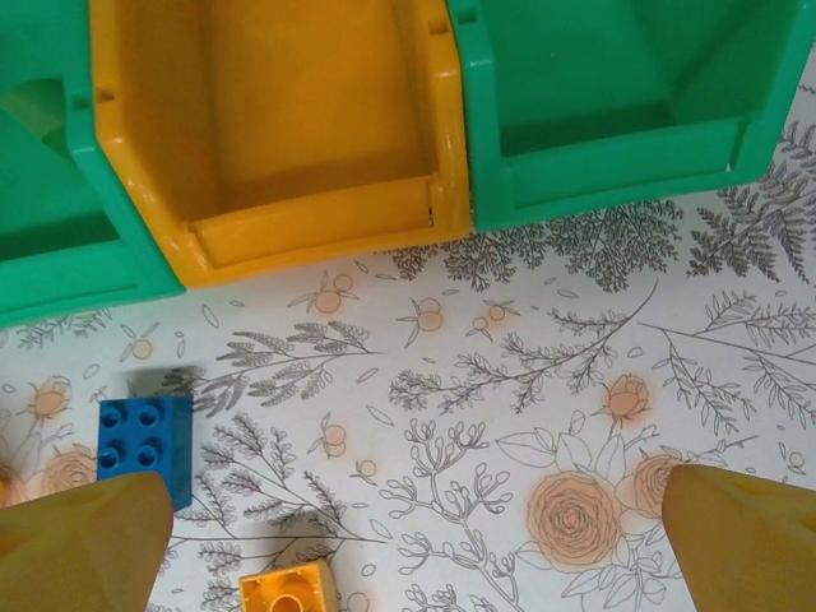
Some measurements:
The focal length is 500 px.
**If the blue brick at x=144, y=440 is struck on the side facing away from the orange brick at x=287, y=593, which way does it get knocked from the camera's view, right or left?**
right

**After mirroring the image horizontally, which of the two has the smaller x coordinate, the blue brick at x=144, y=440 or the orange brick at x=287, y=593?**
the orange brick

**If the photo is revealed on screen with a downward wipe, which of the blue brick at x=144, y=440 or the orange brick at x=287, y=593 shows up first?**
the blue brick

